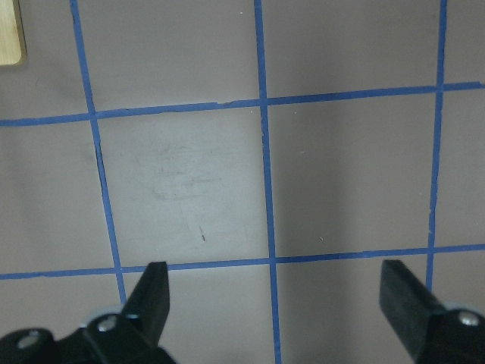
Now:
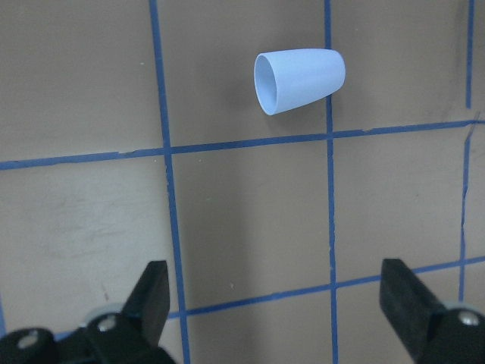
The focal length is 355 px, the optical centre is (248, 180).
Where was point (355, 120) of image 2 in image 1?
[471, 70]
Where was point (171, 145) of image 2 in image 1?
[267, 96]
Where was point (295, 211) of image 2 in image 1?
[393, 169]
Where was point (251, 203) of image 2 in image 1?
[346, 158]
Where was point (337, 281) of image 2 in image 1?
[436, 246]
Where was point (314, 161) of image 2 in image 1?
[418, 116]
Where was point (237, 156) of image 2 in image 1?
[334, 108]
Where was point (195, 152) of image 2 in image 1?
[291, 103]
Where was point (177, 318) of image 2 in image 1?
[267, 265]
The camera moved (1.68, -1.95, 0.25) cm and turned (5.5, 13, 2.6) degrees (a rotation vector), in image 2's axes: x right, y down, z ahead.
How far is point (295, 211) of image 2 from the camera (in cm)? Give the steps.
In image 1: (393, 169)
Lens distortion: small
Corrected for the turn = (393, 169) rotated by (-5.5, -13, -2.6) degrees = (306, 198)
Disparity in y = 198 - 211 = -13 px
Pixels from centre = 198 - 180 = 18 px
Depth = (focal length * move down - pixels from centre * move ahead) / disparity = (355 * (-1.95) - 18 * 0.25) / (-13) = (-692.25 - 4.5) / (-13) = -696.75 / (-13) = 53.6 cm
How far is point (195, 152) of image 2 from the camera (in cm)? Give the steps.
In image 1: (291, 103)
Lens distortion: small
Corrected for the turn = (291, 103) rotated by (-5.5, -13, -2.6) degrees = (207, 138)
Disparity in y = 138 - 152 = -14 px
Pixels from centre = 138 - 180 = -42 px
Depth = (focal length * move down - pixels from centre * move ahead) / disparity = (355 * (-1.95) - (-42) * 0.25) / (-14) = (-692.25 - (-10.5)) / (-14) = -681.75 / (-14) = 48.7 cm
